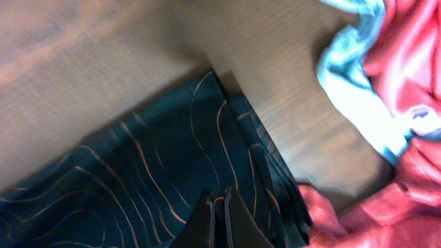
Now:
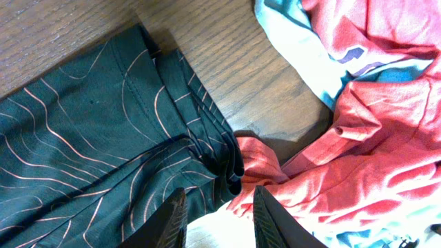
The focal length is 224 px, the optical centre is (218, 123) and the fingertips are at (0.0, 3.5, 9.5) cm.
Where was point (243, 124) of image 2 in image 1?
[299, 172]
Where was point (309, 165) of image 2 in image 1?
[368, 219]
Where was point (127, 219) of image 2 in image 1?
out of view
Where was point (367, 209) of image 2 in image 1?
out of view
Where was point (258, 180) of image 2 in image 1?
[316, 231]
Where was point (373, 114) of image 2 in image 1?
out of view
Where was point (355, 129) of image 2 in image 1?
[422, 188]
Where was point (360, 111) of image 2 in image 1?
[428, 169]
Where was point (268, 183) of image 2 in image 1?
[325, 235]
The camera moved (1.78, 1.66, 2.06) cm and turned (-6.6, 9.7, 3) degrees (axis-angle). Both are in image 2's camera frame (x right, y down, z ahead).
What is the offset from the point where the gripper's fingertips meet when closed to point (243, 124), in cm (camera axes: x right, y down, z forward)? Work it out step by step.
In image 1: (299, 172)
Lens distortion: small
Without the rotation = (299, 172) rotated by (6.6, -9.7, -3) degrees = (259, 141)
Shift in y = 141 − 124 = 17 px
Pixels from centre = 141 − 123 = 18 px
Depth = (focal length × move down − pixels from centre × move ahead) ÷ shift = (224 × 1.66 − 18 × 2.06) ÷ 17 = (371.84 − 37.08) ÷ 17 = 334.76 ÷ 17 = 19.7 cm
Right of the camera = (x − centre x) × depth ÷ focal length = (243 − 218) × 19.7 ÷ 224 = 2.2 cm
Down from the camera = (y − centre y) × depth ÷ focal length = (124 − 123) × 19.7 ÷ 224 = 0.1 cm
From the fingertips = (right, down, depth) − fingertips = (2.2, 0.1, 19.7) − (0.0, 3.5, 9.5) = (2.2, -3.4, 10.2) cm
If I closed now, would that point be between the fingertips? no
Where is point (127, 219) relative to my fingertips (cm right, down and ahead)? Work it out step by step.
In image 1: out of view, so can't triangulate
Depth by eye ≈ 18.9 cm
Right of the camera ≈ -7.8 cm
Down from the camera ≈ 8.2 cm
From the fingertips = (right, down, depth) − fingertips = (-7.8, 8.2, 18.9) − (0.0, 3.5, 9.5) = (-7.8, 4.7, 9.4) cm
If I closed now, would that point be between the fingertips? no
